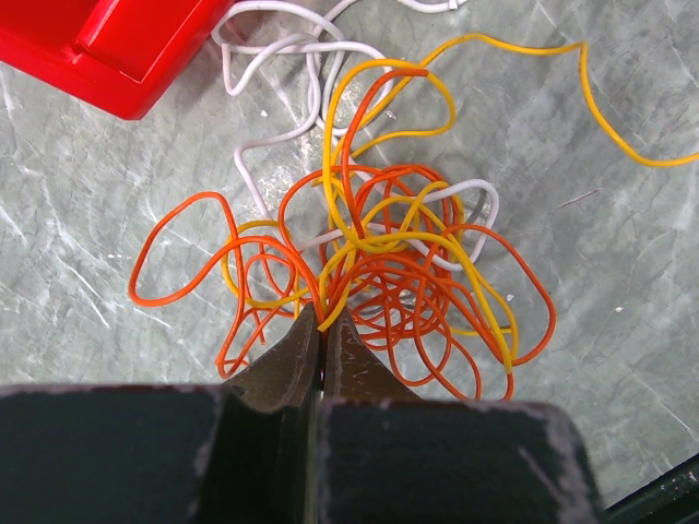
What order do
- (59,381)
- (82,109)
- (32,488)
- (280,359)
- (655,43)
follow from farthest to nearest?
(59,381)
(82,109)
(655,43)
(280,359)
(32,488)

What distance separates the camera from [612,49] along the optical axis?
0.480ft

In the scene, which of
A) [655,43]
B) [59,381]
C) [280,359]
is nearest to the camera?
[280,359]

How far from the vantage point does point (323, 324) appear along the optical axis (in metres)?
0.122

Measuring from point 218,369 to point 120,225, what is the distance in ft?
0.270

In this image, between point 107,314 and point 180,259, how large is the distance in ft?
0.178

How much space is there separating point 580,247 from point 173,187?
0.172m

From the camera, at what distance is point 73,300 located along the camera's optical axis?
213 millimetres

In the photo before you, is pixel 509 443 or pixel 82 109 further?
pixel 82 109

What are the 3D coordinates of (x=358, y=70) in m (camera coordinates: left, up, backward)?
(-0.004, 0.063, -0.139)

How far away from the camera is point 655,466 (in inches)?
7.85

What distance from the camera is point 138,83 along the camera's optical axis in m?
0.137

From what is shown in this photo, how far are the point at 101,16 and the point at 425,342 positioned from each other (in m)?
0.167

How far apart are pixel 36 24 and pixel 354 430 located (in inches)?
5.75

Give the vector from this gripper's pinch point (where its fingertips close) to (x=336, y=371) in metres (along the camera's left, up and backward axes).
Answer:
(-0.004, -0.004, 0.062)

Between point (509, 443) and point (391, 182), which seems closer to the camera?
point (509, 443)

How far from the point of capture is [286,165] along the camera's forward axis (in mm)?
175

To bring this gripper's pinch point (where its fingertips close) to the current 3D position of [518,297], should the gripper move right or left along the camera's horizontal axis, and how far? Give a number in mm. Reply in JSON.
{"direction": "right", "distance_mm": 78}

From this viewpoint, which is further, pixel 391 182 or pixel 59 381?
pixel 59 381

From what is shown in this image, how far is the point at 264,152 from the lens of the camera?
0.175 m

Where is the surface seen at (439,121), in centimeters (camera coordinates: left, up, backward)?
(-3.5, 5.4, -16.2)

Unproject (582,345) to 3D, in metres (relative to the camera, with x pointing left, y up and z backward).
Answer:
(-0.102, -0.035, -0.184)

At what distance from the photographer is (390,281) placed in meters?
0.165

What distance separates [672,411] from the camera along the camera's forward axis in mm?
189

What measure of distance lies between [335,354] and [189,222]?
0.121 m

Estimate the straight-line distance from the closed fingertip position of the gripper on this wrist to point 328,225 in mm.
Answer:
47

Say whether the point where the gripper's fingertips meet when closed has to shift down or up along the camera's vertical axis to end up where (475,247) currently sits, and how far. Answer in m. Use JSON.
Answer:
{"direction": "up", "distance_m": 0.025}
